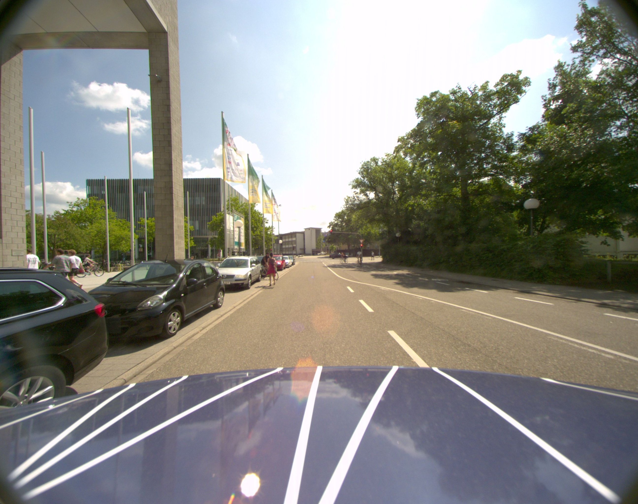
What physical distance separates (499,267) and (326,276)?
9.96m

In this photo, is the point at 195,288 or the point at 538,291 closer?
the point at 195,288

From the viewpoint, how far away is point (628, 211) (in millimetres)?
9999

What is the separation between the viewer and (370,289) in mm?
9970

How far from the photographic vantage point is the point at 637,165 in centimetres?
722

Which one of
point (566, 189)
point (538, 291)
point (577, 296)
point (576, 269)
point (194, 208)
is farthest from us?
point (194, 208)

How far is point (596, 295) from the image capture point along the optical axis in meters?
7.68

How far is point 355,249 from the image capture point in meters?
74.5

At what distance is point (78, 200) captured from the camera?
1590 inches

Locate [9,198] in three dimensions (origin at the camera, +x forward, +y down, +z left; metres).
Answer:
(7.63, -1.91, 10.58)

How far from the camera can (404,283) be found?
11.5 meters

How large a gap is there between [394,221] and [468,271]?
1336 cm

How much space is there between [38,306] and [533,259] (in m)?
14.5

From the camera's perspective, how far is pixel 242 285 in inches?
373

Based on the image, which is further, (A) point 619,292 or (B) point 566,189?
(B) point 566,189

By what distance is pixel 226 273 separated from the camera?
9.62 metres

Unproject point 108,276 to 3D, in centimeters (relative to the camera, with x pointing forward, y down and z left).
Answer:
(1939, 189, 1829)

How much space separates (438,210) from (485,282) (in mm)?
9216

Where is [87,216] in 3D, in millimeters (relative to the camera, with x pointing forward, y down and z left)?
(42117, -7158, 43754)

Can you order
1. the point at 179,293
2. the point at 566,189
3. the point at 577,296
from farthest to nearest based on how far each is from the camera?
the point at 566,189
the point at 577,296
the point at 179,293

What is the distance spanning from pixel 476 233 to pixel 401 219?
1043 cm

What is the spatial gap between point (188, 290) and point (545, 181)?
1703 centimetres

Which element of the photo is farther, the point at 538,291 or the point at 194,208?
the point at 194,208
